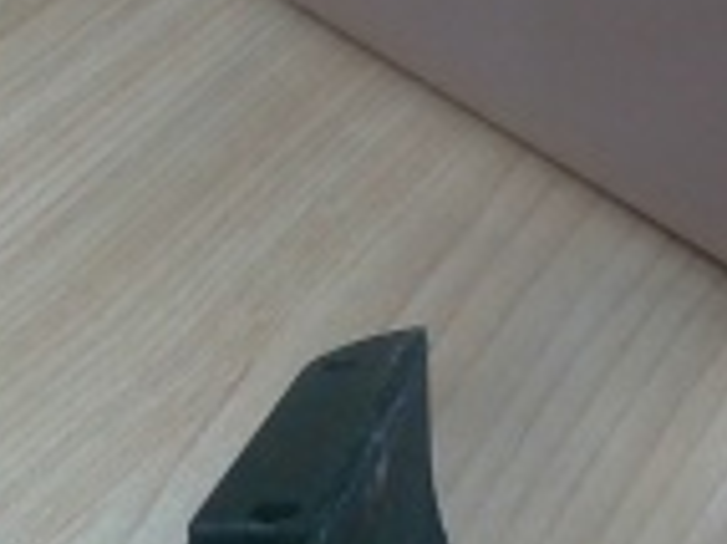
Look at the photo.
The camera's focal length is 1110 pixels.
Q1. What is the distance between point (x=414, y=88) and point (x=490, y=7), measured point to point in millimeters? Digits only.
A1. 38

Q2. What's the distance to point (x=495, y=73) from the camera position in millimeters? Digits only.
A2. 172

Q3. the depth at point (x=226, y=17) in millimeters? Digits only.
A3. 216

